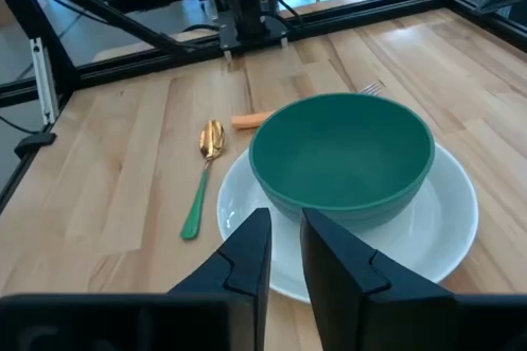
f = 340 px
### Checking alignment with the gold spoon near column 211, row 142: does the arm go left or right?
I'd say left.

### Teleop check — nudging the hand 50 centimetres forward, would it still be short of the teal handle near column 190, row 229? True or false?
False.

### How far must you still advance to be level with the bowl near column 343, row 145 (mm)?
Around 240 millimetres to go.

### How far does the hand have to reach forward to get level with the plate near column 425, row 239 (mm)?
Still 149 millimetres.

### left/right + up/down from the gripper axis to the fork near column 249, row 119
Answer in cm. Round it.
To center the fork near column 249, row 119 on the tool axis, the gripper moves 2 centimetres left and 5 centimetres down.

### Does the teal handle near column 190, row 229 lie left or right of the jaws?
That's left.

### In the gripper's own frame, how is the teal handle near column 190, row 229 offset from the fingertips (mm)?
Shift 79 millimetres left, 129 millimetres down and 203 millimetres forward.

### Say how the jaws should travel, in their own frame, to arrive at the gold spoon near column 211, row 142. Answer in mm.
In the gripper frame, the offset from the fingertips to the gold spoon near column 211, row 142 is 69 millimetres left, 73 millimetres down and 314 millimetres forward.

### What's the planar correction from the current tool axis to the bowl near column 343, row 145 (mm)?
In the end effector's frame, pointing the fingers straight at the bowl near column 343, row 145 calls for a shift of 76 millimetres right and 53 millimetres down.

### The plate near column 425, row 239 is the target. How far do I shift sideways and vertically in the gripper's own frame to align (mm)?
To line the gripper up with the plate near column 425, row 239 in its own frame, it should move 129 millimetres right and 105 millimetres down.

